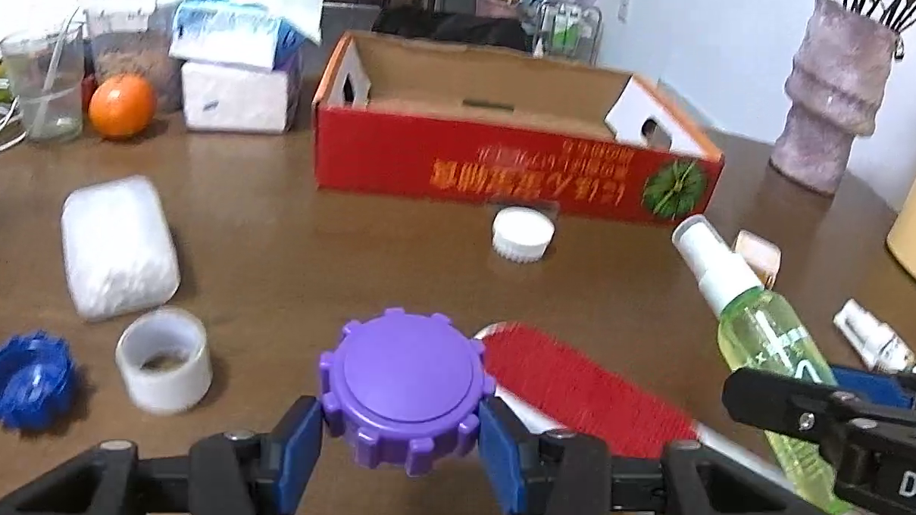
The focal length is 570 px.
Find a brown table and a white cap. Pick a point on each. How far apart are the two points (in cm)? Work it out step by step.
Brown table: at (254, 236), depth ~ 37.1 cm
White cap: at (523, 232), depth ~ 38.1 cm
Gap in the image plane ~ 18.2 cm
Depth gap = 38.1 - 37.1 = 1.0 cm
Total distance = sqrt(gap in the image plane**2 + depth gap**2) = sqrt(18.2**2 + 1.0**2) = 18.2 cm
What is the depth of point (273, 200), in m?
0.411
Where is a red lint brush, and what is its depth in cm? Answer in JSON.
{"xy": [579, 395], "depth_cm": 24.8}
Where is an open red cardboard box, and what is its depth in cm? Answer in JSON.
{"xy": [511, 145], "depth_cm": 40.0}
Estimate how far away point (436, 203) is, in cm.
42.9
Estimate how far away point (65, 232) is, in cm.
29.7
